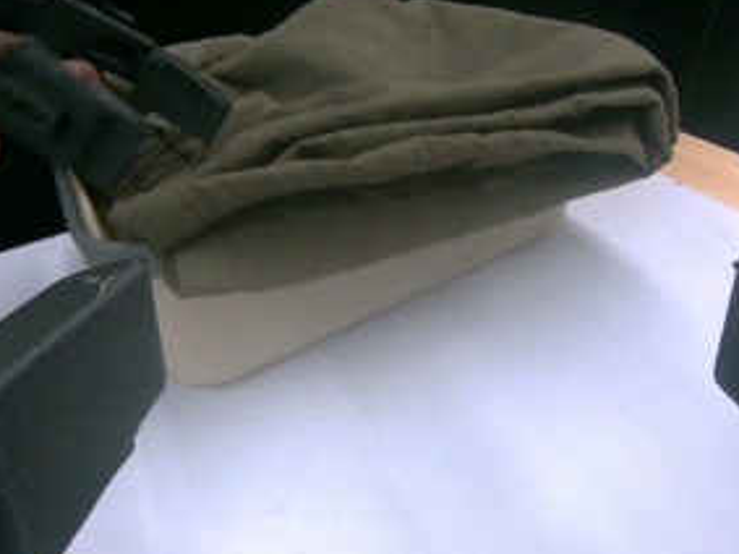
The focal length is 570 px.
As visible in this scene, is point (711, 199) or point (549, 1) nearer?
point (711, 199)

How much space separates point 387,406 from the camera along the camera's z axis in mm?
253

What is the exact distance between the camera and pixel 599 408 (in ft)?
0.781

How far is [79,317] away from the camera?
73 millimetres

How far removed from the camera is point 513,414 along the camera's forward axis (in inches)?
9.53

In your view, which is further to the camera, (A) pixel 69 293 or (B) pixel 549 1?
(B) pixel 549 1

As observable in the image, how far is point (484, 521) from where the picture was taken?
206mm

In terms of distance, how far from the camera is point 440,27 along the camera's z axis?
0.370 metres

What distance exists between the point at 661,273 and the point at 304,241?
20.0cm

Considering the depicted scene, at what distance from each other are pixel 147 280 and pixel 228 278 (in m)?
0.139

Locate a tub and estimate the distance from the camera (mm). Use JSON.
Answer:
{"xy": [369, 291], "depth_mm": 280}

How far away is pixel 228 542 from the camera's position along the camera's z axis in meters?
0.213

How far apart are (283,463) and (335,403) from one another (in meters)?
0.035

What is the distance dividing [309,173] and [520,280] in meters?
0.151

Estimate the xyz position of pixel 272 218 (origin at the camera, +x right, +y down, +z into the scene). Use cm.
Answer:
(-3.7, -2.3, 22.5)

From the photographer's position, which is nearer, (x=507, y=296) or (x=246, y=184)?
(x=246, y=184)

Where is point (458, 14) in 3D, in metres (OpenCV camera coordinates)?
(0.057, -0.169, 0.362)

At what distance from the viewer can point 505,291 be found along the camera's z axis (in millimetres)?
303
